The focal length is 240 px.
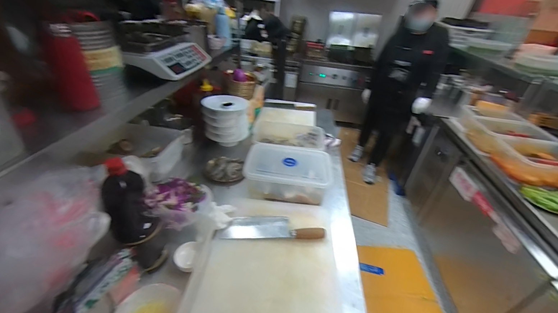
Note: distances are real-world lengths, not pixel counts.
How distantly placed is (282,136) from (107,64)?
731mm

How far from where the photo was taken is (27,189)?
374 millimetres

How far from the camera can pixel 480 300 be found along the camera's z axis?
1163 millimetres

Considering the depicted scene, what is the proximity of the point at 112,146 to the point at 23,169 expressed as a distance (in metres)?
0.497

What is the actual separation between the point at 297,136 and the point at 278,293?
73.0 cm

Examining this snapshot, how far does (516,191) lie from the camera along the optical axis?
1.037m

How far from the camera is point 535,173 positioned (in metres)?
1.012

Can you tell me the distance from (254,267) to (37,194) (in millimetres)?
456

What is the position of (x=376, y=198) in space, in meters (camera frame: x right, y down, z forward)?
(0.736, 0.317, 1.843)

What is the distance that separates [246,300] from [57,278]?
352 mm

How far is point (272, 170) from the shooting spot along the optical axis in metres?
0.852

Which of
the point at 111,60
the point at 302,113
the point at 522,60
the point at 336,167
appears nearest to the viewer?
the point at 111,60

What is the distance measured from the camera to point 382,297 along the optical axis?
131.8 centimetres

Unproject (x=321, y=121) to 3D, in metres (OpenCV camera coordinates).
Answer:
(0.242, -0.199, 1.396)

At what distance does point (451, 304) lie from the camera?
131.4cm

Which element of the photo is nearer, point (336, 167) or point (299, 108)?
point (336, 167)

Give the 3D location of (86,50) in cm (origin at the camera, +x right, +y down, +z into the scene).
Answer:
(-40.4, -22.3, 51.2)

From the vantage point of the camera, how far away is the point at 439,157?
1617 mm

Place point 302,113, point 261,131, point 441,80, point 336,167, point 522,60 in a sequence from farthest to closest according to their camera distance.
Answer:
1. point 441,80
2. point 522,60
3. point 302,113
4. point 261,131
5. point 336,167

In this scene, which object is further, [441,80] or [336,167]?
[441,80]

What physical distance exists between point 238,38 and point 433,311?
1782mm

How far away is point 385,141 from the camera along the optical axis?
7.188 ft
